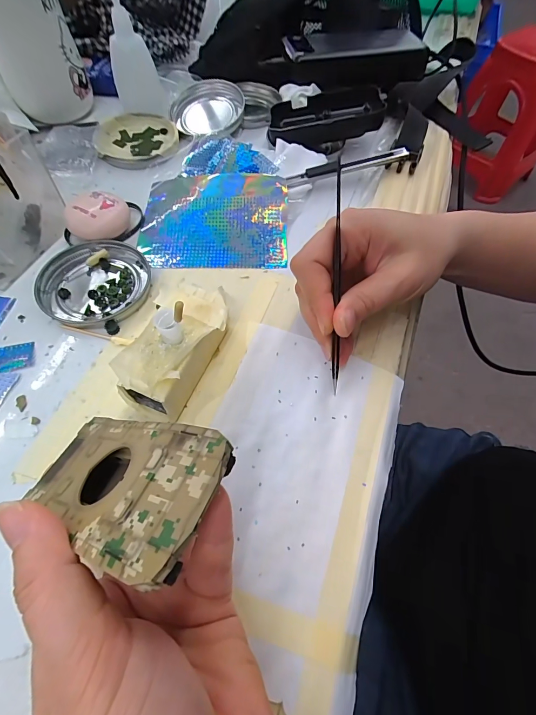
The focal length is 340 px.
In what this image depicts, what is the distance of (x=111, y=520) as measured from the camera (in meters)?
0.105

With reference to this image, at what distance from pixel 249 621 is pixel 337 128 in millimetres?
392

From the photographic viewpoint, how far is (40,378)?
0.220 m

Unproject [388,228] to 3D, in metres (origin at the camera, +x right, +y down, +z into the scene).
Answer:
(0.071, -0.075, 0.201)

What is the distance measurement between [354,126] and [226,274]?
0.198 m

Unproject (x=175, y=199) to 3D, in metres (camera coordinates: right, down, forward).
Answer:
(-0.081, -0.139, 0.305)

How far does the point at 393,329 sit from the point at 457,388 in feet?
3.167

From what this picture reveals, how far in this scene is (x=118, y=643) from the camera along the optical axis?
91mm

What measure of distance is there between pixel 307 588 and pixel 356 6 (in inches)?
23.34

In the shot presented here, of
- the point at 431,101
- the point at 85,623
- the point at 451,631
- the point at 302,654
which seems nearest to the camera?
the point at 85,623

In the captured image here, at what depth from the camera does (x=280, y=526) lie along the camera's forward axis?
0.178 m

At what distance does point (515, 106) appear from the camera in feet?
4.685

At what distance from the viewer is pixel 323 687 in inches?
5.72

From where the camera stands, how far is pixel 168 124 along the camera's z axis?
36.0 centimetres

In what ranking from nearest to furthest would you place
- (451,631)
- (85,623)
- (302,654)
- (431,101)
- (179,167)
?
(85,623) < (302,654) < (451,631) < (179,167) < (431,101)

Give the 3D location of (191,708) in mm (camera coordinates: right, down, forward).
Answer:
(-21, 98, 90)

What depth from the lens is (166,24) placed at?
1.441ft

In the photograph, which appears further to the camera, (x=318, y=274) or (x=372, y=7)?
(x=372, y=7)

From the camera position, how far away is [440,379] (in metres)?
1.060

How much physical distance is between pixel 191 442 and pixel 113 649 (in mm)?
60

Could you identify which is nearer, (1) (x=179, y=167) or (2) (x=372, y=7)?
(1) (x=179, y=167)

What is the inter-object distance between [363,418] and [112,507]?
14.9cm
